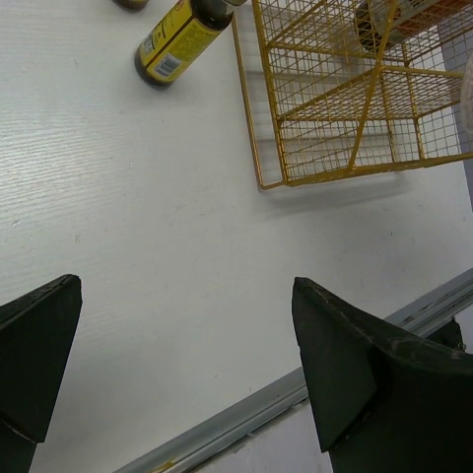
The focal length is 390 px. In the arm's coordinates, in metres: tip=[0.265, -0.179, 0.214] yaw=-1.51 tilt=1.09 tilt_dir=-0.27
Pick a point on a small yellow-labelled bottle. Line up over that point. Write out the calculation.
Small yellow-labelled bottle: pixel (191, 25)
Where the gripper would land: (67, 283)
Gap right in the image ≈ 0.058 m
Gap up in the image ≈ 0.188 m
Image right, in the arm's axes = (cos(yaw), sin(yaw)) = (cos(-1.51), sin(-1.51)) = (0.061, -0.998)
Image up, in the arm's axes = (-sin(yaw), cos(yaw)) = (0.998, 0.061)
Move = gap right × image right + gap up × image up = 0.058 × (0.061, -0.998) + 0.188 × (0.998, 0.061) = (0.191, -0.046) m
Target = tip + move = (0.265, -0.179) + (0.191, -0.046) = (0.456, -0.225) m
Distance to move = √(0.191² + (-0.046)²) = 0.196 m
Already lined up (within 0.02 m)? 0.196 ≥ 0.02, so no
